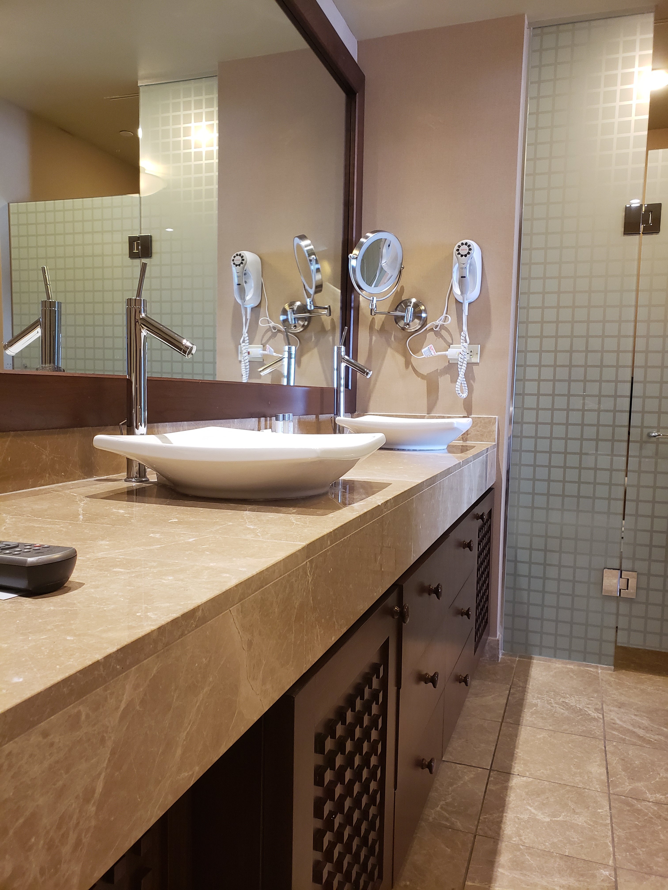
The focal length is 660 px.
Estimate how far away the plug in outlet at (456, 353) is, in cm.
252.0
